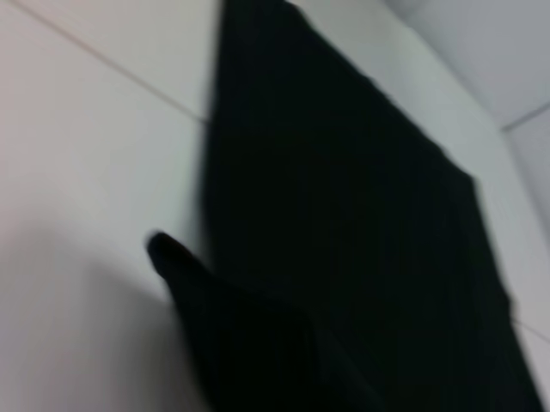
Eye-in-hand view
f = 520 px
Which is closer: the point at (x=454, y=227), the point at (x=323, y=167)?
the point at (x=323, y=167)
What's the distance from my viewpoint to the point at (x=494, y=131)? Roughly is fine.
110 cm
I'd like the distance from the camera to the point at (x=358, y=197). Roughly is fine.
49 cm
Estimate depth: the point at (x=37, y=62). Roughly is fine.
29 cm
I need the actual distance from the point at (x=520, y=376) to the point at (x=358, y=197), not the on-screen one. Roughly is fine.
29 cm
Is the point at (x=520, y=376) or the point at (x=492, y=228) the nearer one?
the point at (x=520, y=376)
